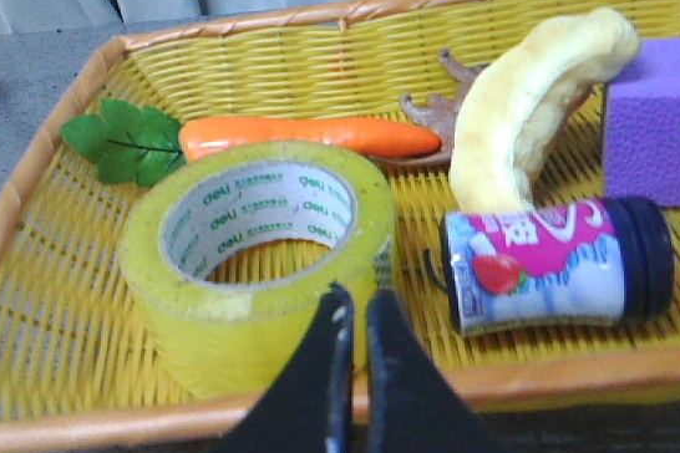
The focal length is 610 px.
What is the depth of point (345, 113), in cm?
39.9
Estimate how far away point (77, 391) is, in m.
0.238
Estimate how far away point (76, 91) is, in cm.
34.0
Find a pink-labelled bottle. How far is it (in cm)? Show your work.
Location: (589, 261)
Endpoints: (445, 273), (673, 255)
Size in pixels = √((673 − 445)² + (273 − 255)²) = 229 px
True size ≈ 8.0 cm
Distance from the camera = focal length × true size ÷ size in pixels = 610 × 8.0 ÷ 229 = 21.3 cm
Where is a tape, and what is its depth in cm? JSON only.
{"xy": [224, 337], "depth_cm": 20.8}
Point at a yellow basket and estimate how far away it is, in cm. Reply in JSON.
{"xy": [64, 371], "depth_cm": 23.7}
